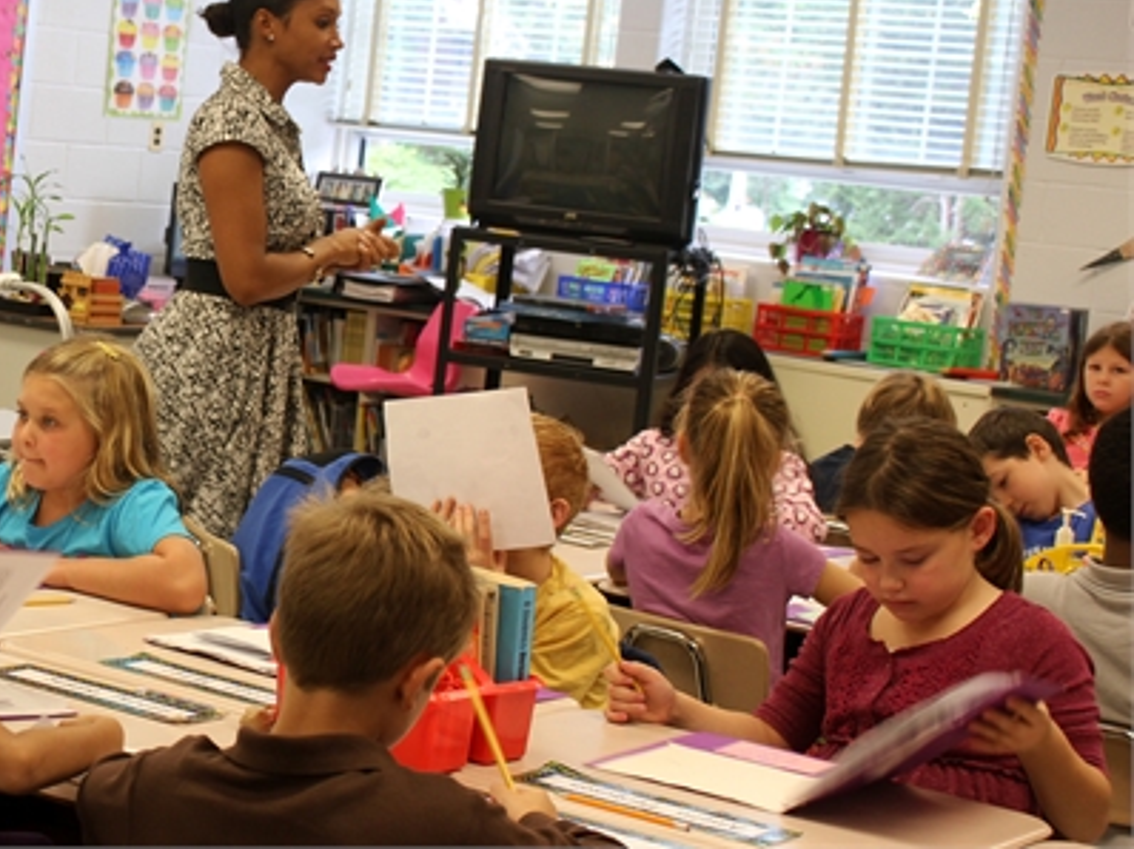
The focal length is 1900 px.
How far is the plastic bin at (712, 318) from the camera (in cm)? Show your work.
Opposite edges: (663, 316), (754, 318)
Actual span across the view ≈ 31.9 cm
Apparent span = √((754 - 663)² + (318 - 316)²) = 91 px
Distance from the camera = focal length × actual span / apparent span = 1900 × 31.9 / 91 = 666.0 cm
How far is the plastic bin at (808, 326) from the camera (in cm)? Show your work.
Opposite edges: (754, 325), (861, 338)
Actual span across the view ≈ 36.9 cm
Apparent span = √((861 - 754)² + (338 - 325)²) = 108 px
Distance from the camera = focal length × actual span / apparent span = 1900 × 36.9 / 108 = 649.2 cm
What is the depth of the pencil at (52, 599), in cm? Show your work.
Opposite edges: (26, 599), (75, 599)
Actual span across the view ≈ 7.2 cm
Apparent span = 75 - 26 = 49 px
Distance from the camera = focal length × actual span / apparent span = 1900 × 7.2 / 49 = 279.2 cm
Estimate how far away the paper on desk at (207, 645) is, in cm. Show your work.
Opposite edges: (149, 635), (277, 669)
Actual span across the view ≈ 17.9 cm
Apparent span = √((277 - 149)² + (669 - 635)²) = 132 px
Distance from the camera = focal length × actual span / apparent span = 1900 × 17.9 / 132 = 257.7 cm
